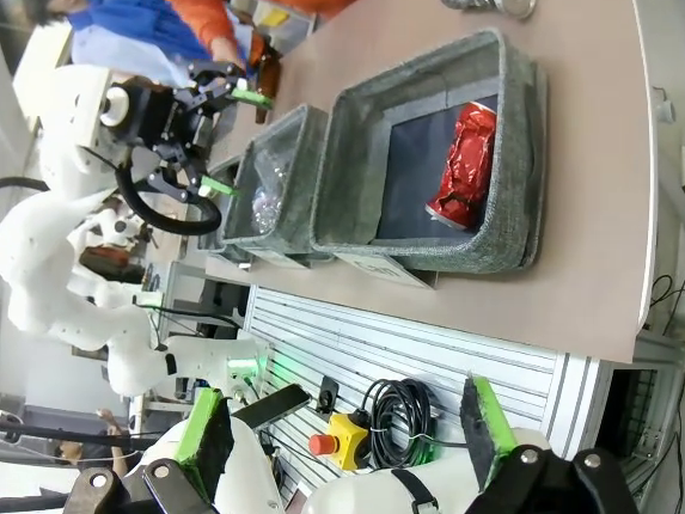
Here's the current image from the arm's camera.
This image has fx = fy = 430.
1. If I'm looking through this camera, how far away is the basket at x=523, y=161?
37 centimetres
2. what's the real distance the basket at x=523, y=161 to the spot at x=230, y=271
84 centimetres
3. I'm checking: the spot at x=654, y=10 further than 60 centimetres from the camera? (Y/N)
Y
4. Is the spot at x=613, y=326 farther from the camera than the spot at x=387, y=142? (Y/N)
N
